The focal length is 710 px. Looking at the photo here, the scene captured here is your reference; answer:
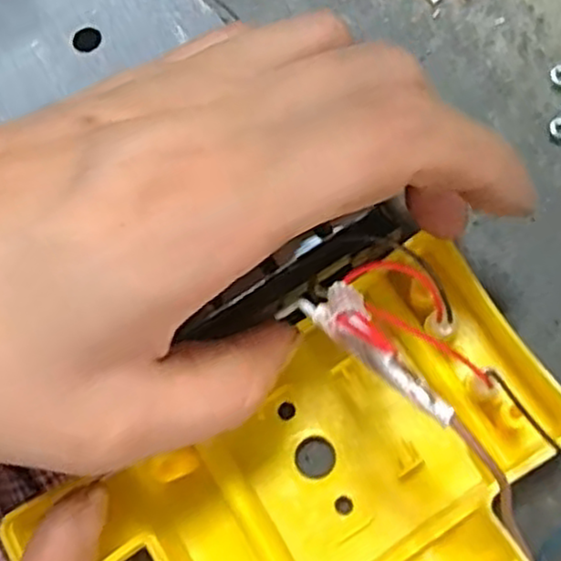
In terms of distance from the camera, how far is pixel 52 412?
0.429 feet

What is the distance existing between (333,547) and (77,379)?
88 mm

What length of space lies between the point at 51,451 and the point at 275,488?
0.073 m

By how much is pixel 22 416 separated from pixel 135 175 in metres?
0.046

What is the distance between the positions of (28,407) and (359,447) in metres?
0.091

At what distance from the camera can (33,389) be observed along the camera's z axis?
0.421 feet

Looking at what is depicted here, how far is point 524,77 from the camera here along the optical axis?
0.670ft

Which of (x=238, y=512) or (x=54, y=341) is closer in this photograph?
(x=54, y=341)

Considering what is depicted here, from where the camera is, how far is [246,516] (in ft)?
0.604

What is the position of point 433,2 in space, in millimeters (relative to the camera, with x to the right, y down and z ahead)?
(47, -85, 209)

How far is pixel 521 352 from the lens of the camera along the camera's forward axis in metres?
0.173

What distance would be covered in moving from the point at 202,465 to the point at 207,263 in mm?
87

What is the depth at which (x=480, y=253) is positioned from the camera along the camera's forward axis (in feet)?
0.654

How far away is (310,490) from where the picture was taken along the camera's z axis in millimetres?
190

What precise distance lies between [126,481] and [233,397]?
0.055m

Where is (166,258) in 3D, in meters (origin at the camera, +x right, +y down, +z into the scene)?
(-0.019, -0.004, 0.122)

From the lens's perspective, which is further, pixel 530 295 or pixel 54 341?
pixel 530 295

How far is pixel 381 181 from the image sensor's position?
125 mm

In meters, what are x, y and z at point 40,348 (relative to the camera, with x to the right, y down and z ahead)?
(-0.040, 0.011, 0.125)

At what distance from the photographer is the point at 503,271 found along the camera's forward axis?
199 mm
